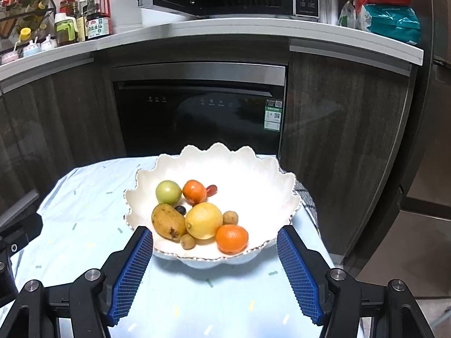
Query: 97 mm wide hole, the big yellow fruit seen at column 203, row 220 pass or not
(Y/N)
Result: Y
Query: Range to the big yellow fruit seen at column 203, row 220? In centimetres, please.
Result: I'd say 31.4 cm.
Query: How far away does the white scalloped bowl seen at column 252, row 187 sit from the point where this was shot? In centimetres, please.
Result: It's 43.0 cm away.
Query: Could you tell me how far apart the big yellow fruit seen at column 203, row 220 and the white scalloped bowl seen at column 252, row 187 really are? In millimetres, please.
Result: Roughly 150 mm in a straight line.
